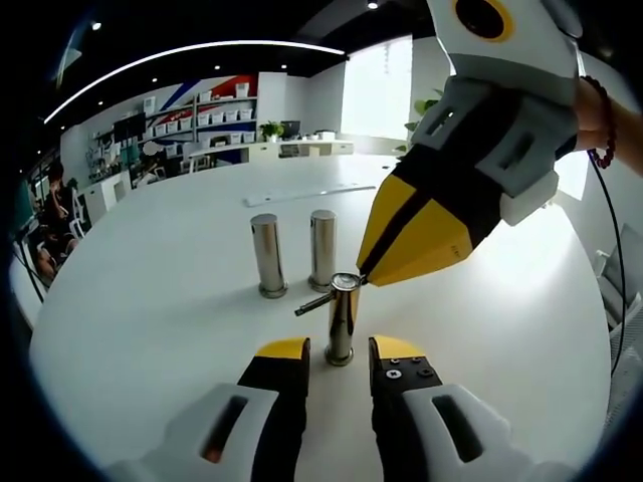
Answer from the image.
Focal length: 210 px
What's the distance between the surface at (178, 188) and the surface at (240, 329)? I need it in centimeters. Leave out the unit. 59.4
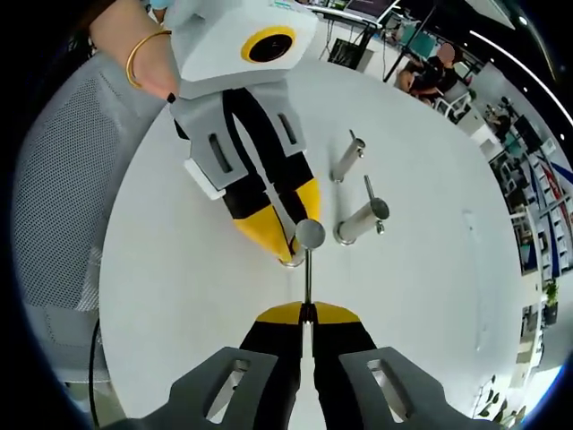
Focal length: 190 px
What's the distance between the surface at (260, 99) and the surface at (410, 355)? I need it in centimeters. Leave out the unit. 29.7
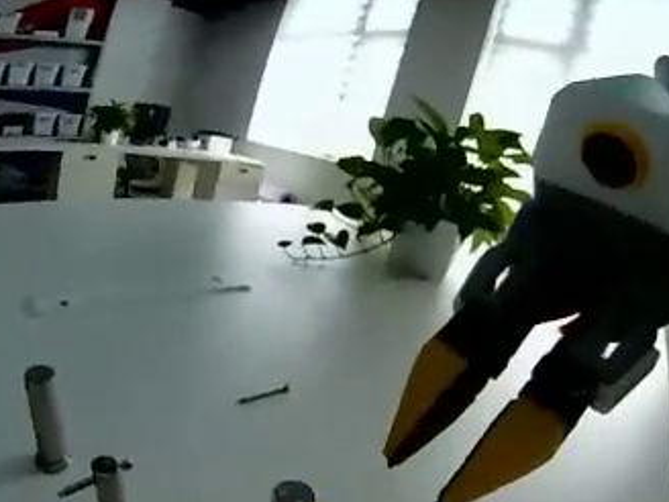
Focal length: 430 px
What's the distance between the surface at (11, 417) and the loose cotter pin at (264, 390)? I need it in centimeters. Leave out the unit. 21.2
